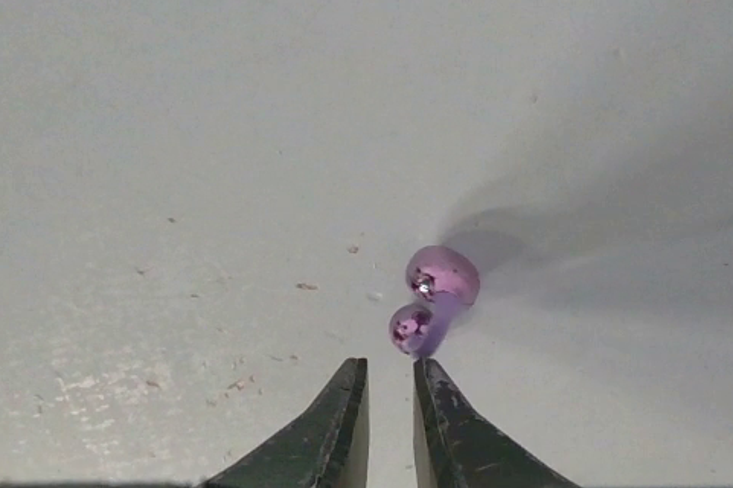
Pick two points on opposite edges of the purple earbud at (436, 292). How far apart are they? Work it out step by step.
Actual span ≈ 2.9 cm
Edge pixels: (406, 353), (456, 252)
Span in pixels = √((456 - 406)² + (353 - 252)²) = 113 px
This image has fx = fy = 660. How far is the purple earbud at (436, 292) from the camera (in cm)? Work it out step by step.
Depth = focal length × actual span / span in pixels = 660 × 2.9 / 113 = 16.9 cm
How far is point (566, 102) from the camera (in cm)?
14.7
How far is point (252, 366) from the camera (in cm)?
18.9
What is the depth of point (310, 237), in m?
0.17
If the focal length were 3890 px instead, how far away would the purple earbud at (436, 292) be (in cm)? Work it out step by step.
Depth = focal length × actual span / span in pixels = 3890 × 2.9 / 113 = 99.8 cm
